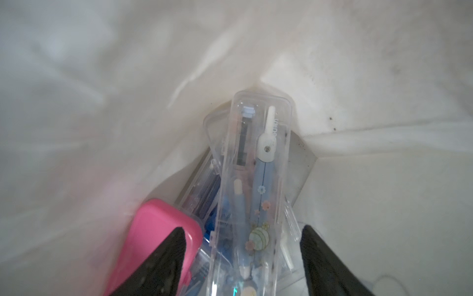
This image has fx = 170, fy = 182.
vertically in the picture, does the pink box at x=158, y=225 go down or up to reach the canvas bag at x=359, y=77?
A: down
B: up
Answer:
B
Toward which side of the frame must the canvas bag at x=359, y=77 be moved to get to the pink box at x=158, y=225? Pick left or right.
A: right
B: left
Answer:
B
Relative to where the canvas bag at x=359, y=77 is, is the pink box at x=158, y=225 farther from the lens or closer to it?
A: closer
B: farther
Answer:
B
